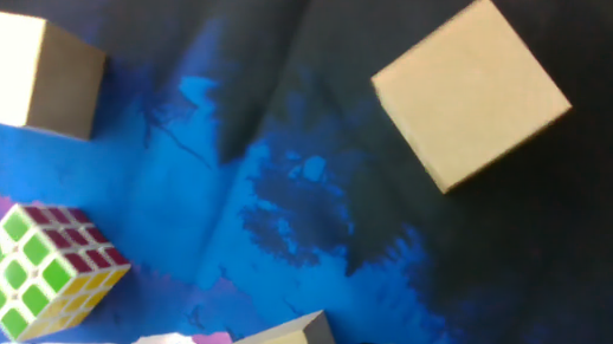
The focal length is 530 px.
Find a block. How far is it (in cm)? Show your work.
Position in the image: (470, 95)
Edge pixels: (425, 38), (508, 150)
Size in the image = √((508 − 425)² + (150 − 38)²) = 139 px
True size ≈ 6.0 cm
Depth = focal length × true size ÷ size in the image = 530 × 6.0 ÷ 139 = 22.9 cm
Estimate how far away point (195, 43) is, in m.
0.325
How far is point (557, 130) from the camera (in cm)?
27.2
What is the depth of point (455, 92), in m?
0.228
